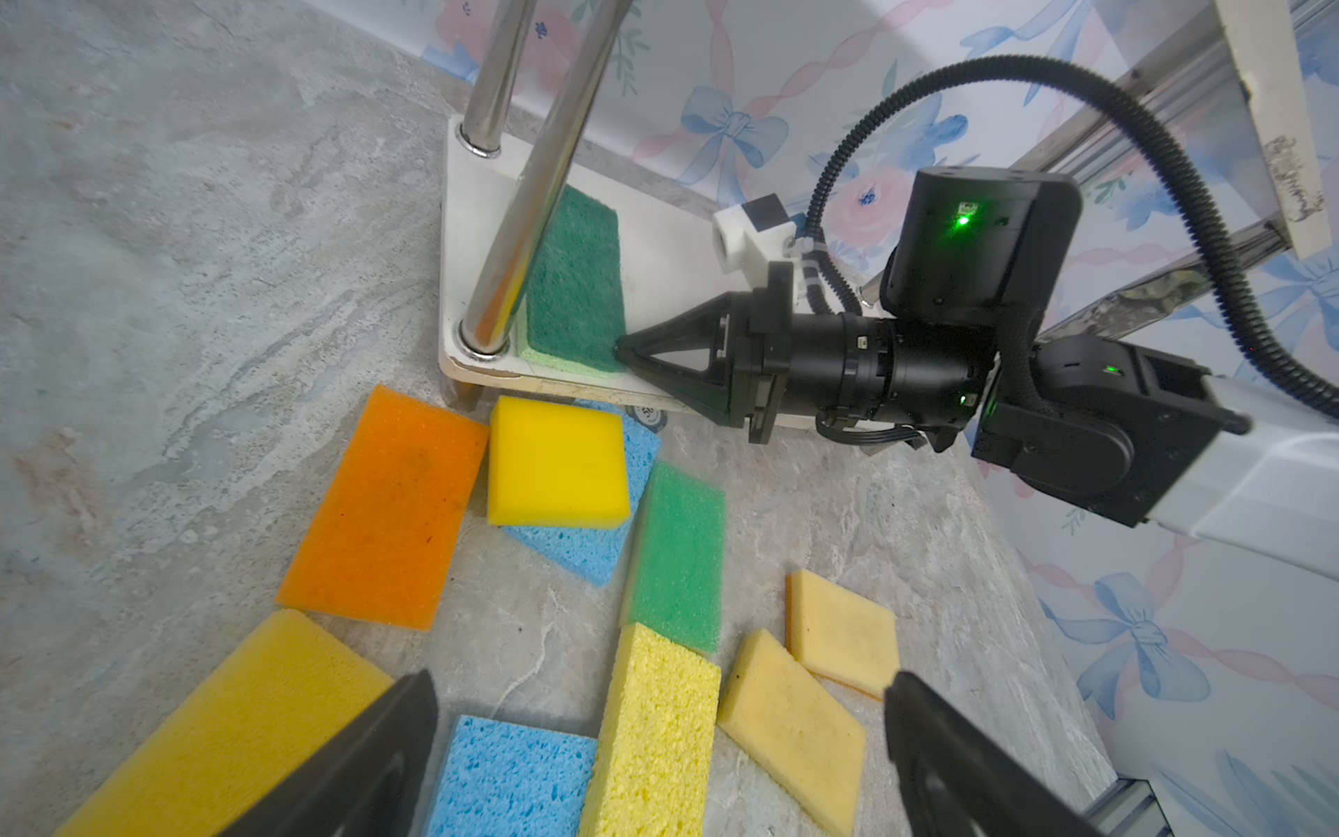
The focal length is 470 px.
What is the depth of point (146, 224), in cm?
26.3
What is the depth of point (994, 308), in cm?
22.5
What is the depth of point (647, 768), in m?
0.26
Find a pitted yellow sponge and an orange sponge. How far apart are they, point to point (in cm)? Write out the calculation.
Pitted yellow sponge: at (783, 719), depth ≈ 32.4 cm
Orange sponge: at (369, 568), depth ≈ 23.3 cm
Difference in the image plane ≈ 26.0 cm
Depth difference = 32.4 - 23.3 = 9.1 cm
Distance = sqrt(difference in the image plane^2 + depth difference^2) = sqrt(26.0^2 + 9.1^2) = 27.5 cm
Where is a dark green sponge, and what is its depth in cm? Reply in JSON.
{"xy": [569, 318], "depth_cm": 28.2}
